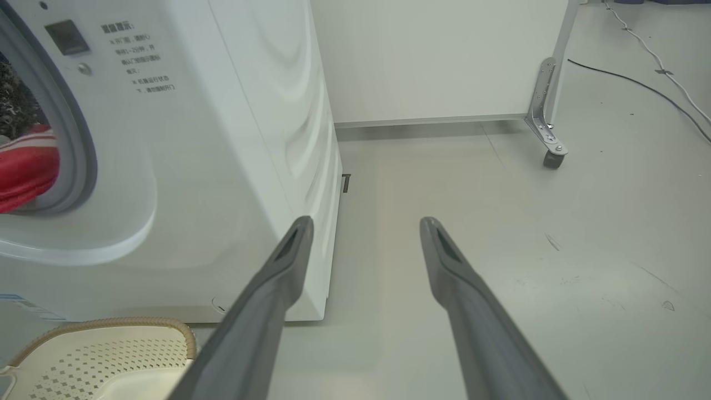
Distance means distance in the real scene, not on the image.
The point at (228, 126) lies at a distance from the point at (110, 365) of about 0.474 m.
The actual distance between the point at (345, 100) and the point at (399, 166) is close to 0.242 m.
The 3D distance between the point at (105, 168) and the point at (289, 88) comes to 0.211 m.
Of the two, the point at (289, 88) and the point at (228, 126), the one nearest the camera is the point at (228, 126).
